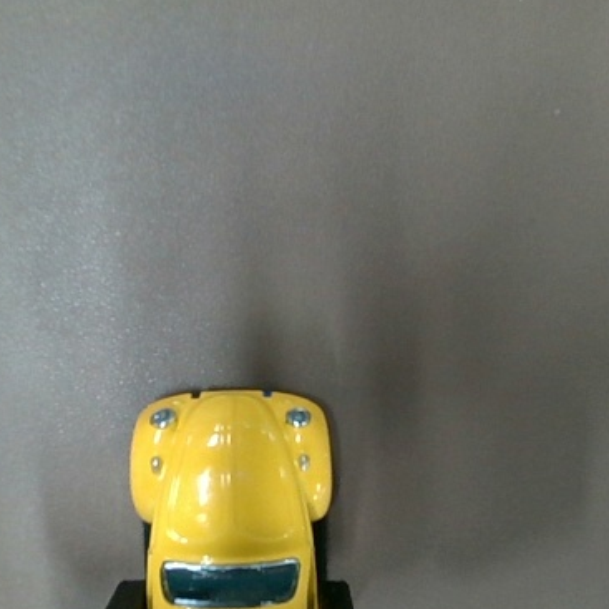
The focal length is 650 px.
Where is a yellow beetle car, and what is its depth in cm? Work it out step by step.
Position in the image: (231, 473)
Edges: (146, 576), (316, 576)
Size in pixels = 316 - 146 = 170 px
Real size: about 3.7 cm
Distance from the camera = focal length * real size / size in pixels = 650 * 3.7 / 170 = 14.1 cm
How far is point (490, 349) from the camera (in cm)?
16.3
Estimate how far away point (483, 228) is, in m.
0.16
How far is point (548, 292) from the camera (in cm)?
16.2
